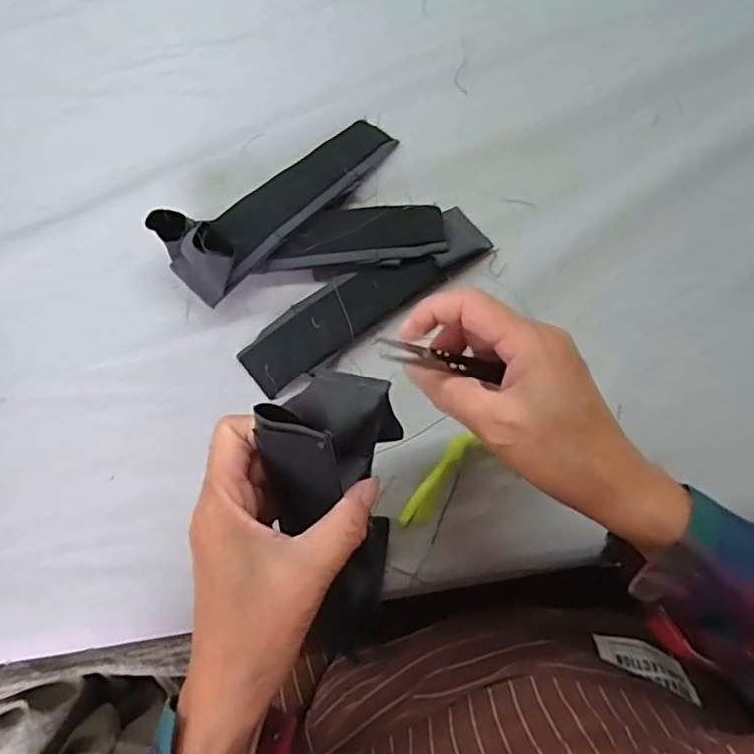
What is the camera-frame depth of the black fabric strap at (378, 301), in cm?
41.7
